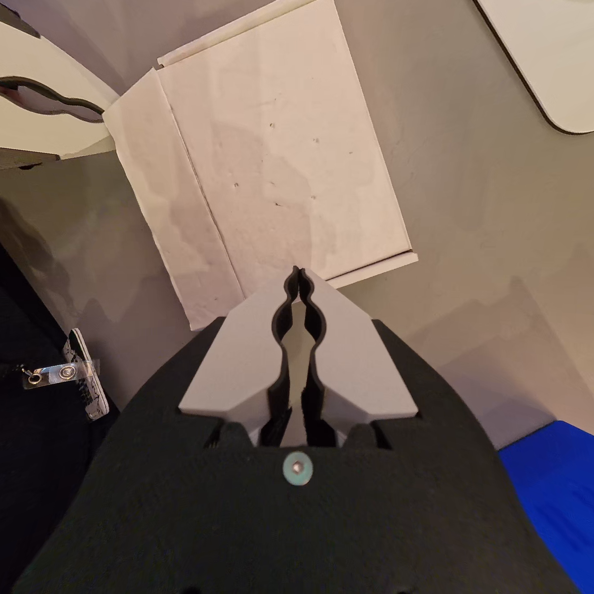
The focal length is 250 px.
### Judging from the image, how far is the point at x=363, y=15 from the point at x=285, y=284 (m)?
0.217m.

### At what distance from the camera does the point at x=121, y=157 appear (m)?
0.159m.

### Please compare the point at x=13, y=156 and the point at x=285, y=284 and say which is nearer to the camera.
The point at x=285, y=284.

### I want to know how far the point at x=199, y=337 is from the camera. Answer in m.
0.086m.

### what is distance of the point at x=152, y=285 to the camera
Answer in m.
0.212m.

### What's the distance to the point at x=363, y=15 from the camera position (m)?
0.182m.

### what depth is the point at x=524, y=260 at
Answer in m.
0.193m.

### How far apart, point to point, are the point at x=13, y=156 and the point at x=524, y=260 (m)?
0.350m.

